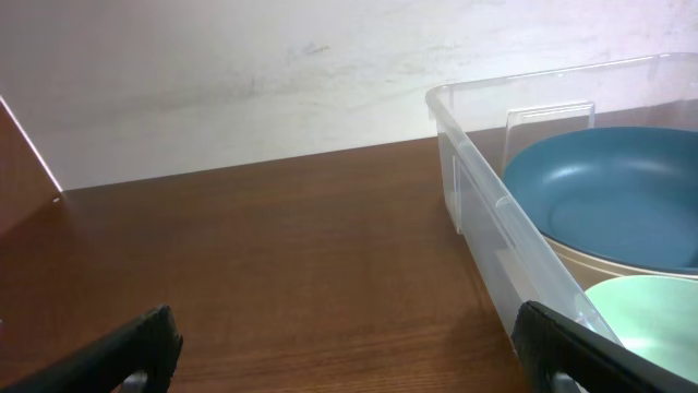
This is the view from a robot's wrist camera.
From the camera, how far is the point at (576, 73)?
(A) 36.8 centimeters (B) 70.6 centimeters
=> A
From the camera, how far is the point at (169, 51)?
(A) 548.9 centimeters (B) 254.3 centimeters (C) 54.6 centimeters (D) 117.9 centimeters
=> C
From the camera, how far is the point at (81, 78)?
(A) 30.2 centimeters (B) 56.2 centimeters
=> B
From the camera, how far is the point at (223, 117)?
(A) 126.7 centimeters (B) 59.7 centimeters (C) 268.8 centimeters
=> B
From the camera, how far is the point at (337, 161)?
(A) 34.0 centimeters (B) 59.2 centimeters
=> B
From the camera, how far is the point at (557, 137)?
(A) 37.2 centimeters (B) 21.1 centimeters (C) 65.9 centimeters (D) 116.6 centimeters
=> A
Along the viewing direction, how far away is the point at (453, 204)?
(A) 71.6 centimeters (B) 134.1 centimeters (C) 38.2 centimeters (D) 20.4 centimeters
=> C
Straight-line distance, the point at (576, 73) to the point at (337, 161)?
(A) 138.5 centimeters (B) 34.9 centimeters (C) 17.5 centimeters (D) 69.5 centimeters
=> B
